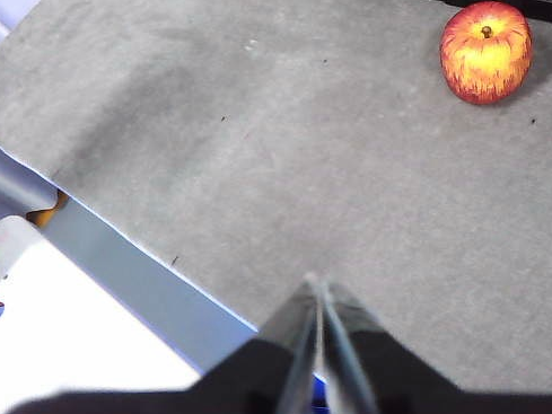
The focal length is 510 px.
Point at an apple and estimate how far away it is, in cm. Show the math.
Pixel: (485, 47)
Endpoints: (486, 1), (486, 104)
Apparent size = 104 - 1 = 103 px
True size ≈ 7.8 cm
Distance = focal length · true size / apparent size = 510 · 7.8 / 103 = 38.6 cm
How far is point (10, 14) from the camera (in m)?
1.333
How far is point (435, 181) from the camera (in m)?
0.411
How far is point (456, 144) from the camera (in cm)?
41.9
